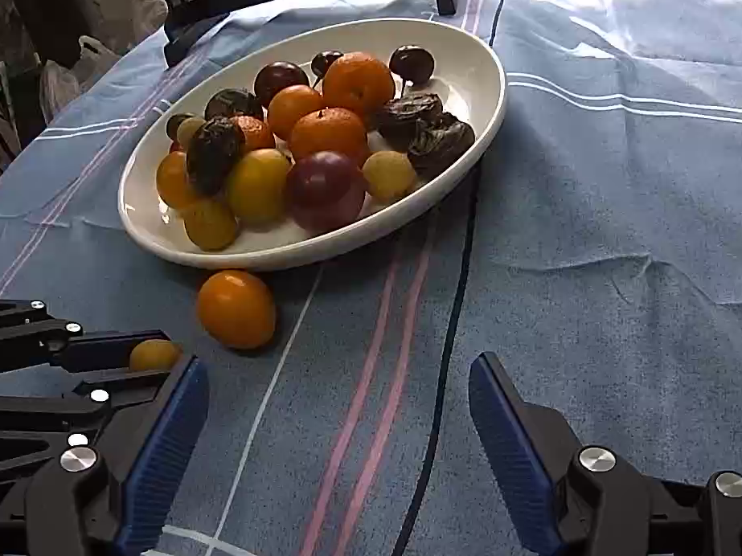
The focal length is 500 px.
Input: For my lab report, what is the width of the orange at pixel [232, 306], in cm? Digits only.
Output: 3.6
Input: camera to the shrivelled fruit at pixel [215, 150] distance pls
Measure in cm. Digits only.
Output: 25.3
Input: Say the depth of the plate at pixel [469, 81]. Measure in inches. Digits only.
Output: 11.7
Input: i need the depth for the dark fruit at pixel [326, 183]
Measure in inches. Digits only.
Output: 9.1
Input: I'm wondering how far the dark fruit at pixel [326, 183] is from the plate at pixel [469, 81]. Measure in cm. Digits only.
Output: 13.3
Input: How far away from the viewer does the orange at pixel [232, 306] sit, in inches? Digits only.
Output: 8.2
